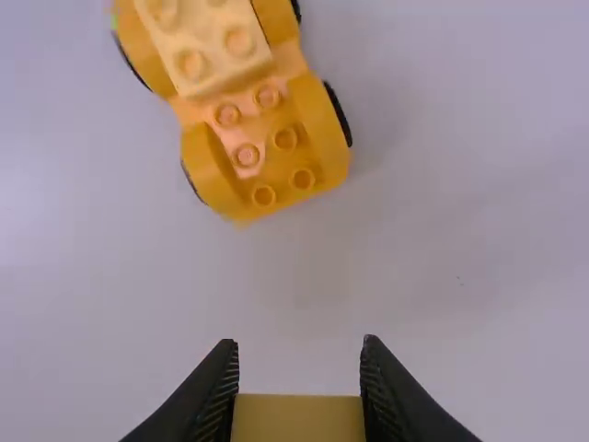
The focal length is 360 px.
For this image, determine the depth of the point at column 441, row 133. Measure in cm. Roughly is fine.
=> 15 cm
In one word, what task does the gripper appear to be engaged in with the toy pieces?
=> Assembling
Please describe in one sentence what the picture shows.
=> A gripper with two black fingers holds a tan object above a pale surface, on which an orange toy vehicle base with black wheels and a yellow studded block on top is resting.
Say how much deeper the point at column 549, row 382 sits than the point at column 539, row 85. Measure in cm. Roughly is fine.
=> 4 cm
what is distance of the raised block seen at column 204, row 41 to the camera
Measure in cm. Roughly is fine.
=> 10 cm
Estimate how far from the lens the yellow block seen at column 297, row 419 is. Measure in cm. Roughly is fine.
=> 8 cm
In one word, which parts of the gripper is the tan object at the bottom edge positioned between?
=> Fingers
